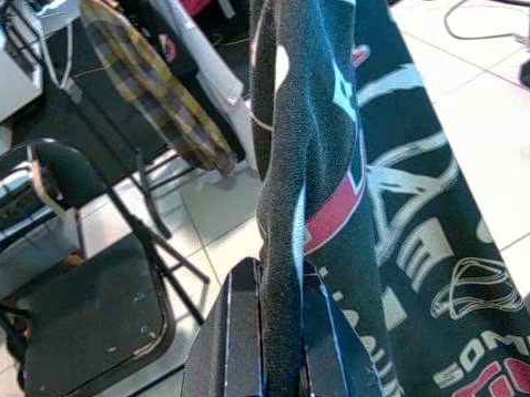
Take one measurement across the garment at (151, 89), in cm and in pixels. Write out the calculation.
Real size ≈ 62.7 cm
Opposite edges: (80, 3), (216, 168)
Apparent size = √((216 - 80)² + (168 - 3)²) = 214 px
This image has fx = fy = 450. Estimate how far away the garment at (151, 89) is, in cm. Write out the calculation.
Distance = focal length · real size / apparent size = 450 · 62.7 / 214 = 131.8 cm
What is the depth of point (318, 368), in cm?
6.8
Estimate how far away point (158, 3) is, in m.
1.185
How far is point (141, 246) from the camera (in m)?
1.076
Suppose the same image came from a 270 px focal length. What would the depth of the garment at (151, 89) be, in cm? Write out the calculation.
Distance = focal length · real size / apparent size = 270 · 62.7 / 214 = 79.1 cm
